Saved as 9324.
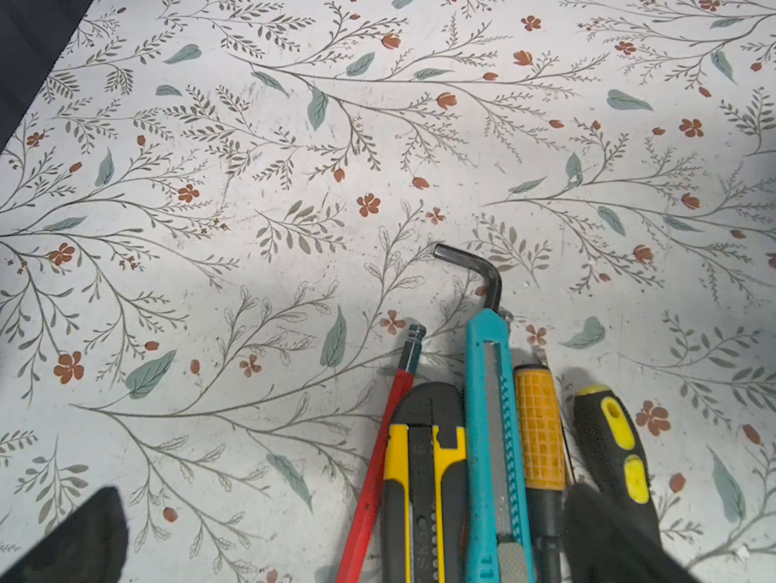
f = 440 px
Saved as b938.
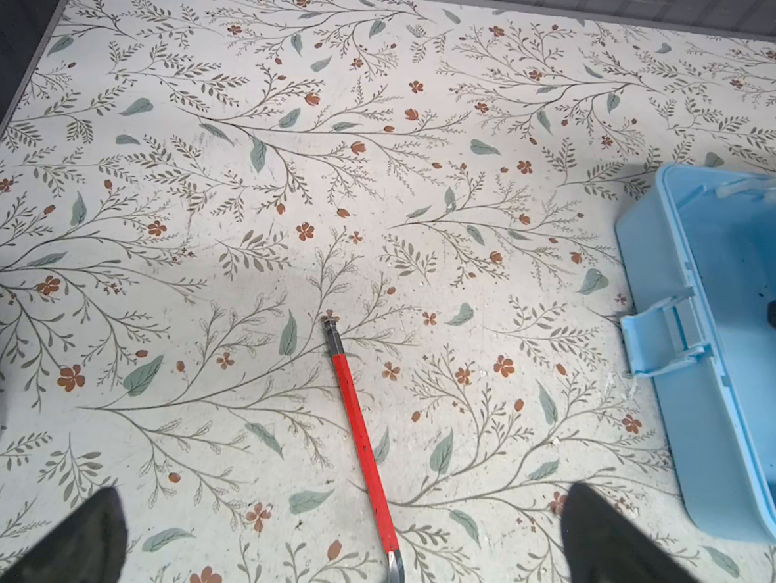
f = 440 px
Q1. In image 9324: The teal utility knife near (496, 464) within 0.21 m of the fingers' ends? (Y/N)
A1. Y

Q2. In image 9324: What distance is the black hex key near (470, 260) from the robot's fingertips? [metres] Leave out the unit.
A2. 0.204

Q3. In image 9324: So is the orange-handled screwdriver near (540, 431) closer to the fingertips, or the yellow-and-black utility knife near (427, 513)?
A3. yellow-and-black utility knife

